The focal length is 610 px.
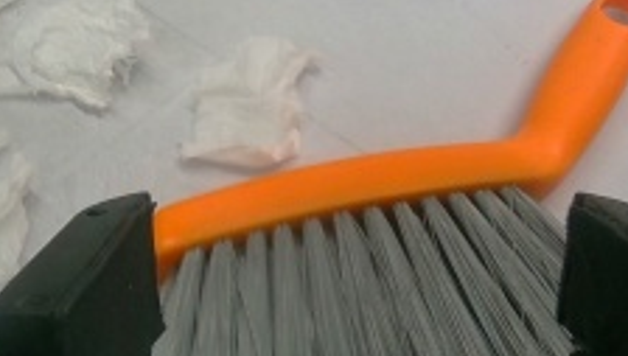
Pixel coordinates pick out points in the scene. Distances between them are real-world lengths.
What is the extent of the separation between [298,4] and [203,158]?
0.078 metres

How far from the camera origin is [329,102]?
0.667 ft

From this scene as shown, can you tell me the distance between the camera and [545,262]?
15.1 centimetres

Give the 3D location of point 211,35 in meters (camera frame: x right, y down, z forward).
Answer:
(-0.037, -0.051, 0.219)

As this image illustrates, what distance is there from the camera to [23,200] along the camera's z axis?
0.176 m

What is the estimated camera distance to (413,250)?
15.6 cm

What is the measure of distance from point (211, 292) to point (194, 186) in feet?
0.151

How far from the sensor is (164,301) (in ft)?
0.489

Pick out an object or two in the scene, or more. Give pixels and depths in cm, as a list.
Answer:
- bristles (349, 326): 13.6 cm

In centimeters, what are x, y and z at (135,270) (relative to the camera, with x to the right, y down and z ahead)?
(-2.6, 1.4, 8.8)

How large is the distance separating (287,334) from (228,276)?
2.4cm

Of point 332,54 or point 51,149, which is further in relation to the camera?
point 332,54

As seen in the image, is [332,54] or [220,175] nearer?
[220,175]

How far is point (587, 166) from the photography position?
7.57 inches

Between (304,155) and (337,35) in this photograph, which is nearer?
(304,155)

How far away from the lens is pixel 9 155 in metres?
0.184

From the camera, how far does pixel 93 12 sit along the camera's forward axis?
0.695 feet

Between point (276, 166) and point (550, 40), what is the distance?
115mm
